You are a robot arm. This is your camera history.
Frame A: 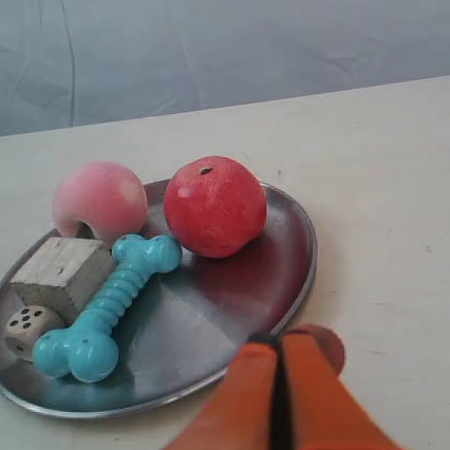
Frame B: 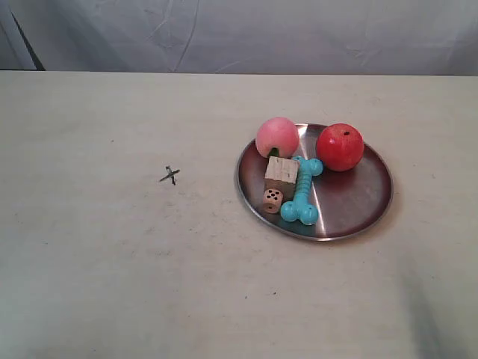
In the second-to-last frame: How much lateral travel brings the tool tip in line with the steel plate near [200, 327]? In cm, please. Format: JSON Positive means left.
{"left_cm": 5.6}
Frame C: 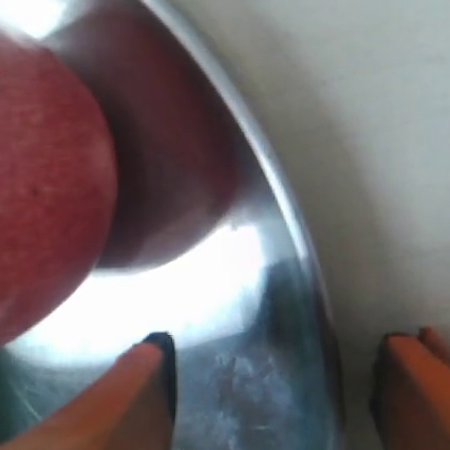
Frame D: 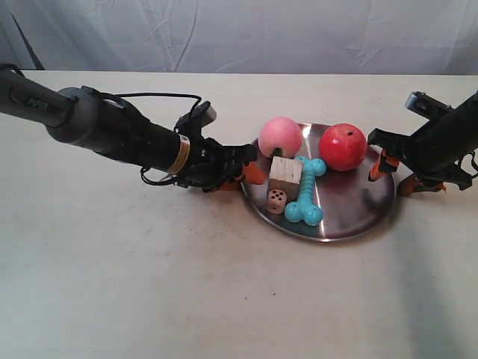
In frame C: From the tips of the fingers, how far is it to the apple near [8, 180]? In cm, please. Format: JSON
{"answer_cm": 6.9}
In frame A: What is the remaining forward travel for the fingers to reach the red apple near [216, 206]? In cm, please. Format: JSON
{"answer_cm": 27.0}
